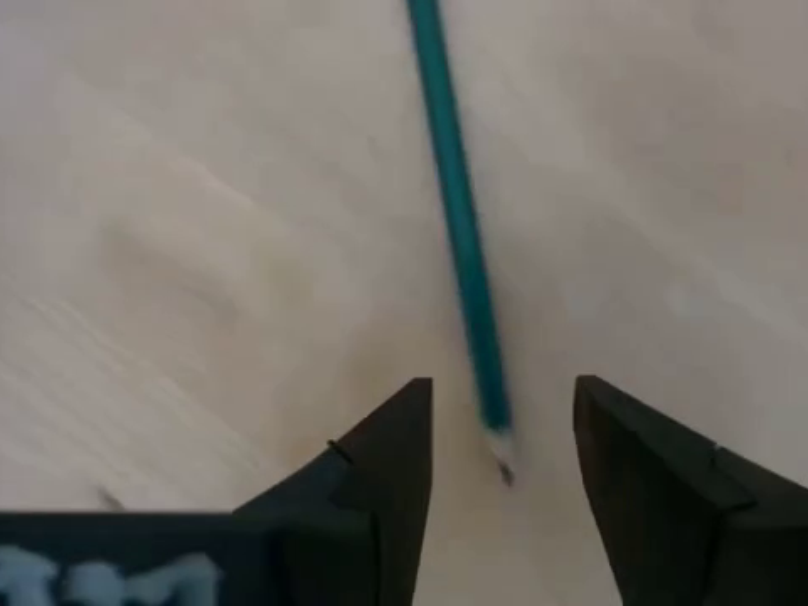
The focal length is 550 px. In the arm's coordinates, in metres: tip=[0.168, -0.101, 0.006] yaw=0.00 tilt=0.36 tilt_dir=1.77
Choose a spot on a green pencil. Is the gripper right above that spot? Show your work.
Green pencil: pixel (457, 236)
Where the gripper would land: (501, 385)
Offset right in the image ≈ -0.010 m
Offset up in the image ≈ 0.034 m
Image right, in the arm's axes = (cos(yaw), sin(yaw)) = (cos(0.00), sin(0.00)) = (1.000, 0.000)
Image up, in the arm's axes = (-sin(yaw), cos(yaw)) = (0.000, 1.000)
Move = offset right × image right + offset up × image up = -0.010 × (1.000, 0.000) + 0.034 × (0.000, 1.000) = (-0.010, 0.034) m
Target = tip + move = (0.168, -0.101) + (-0.010, 0.034) = (0.158, -0.067) m
Distance to move = √((-0.010)² + 0.034²) = 0.035 m
Lined up (within 0.02 m)? 0.035 ≥ 0.02, so no
